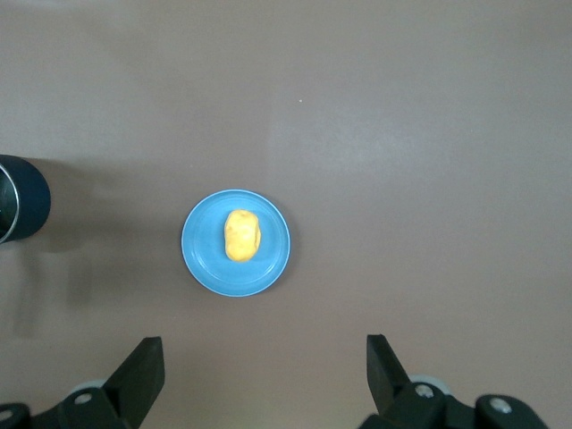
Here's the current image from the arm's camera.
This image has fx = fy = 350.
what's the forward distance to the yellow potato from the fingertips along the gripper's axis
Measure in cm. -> About 43.7 centimeters along the axis.
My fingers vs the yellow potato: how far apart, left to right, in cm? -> My estimate is 6.2 centimeters left.
